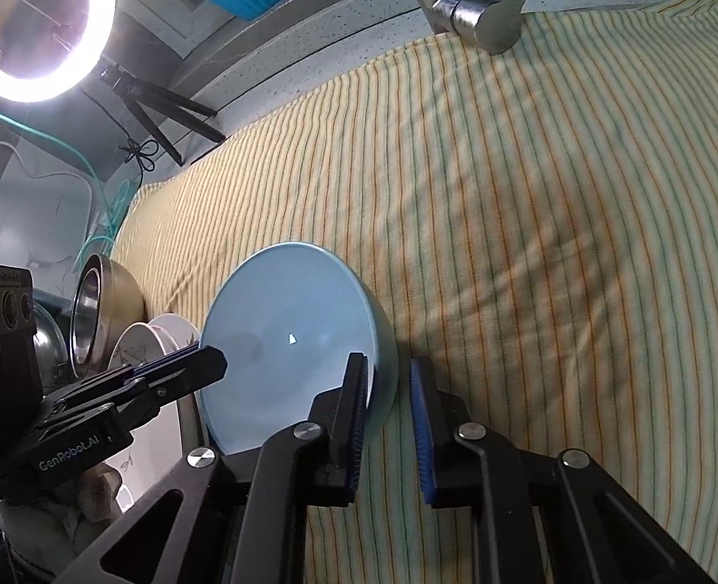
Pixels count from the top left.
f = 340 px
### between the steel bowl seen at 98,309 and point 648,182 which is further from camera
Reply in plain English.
The steel bowl seen at 98,309, by depth.

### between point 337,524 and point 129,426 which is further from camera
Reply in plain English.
Point 337,524, by depth.

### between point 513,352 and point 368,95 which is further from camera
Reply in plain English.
Point 368,95, by depth.

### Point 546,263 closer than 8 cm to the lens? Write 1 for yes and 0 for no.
0

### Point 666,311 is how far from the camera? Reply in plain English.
11.3 cm, roughly.

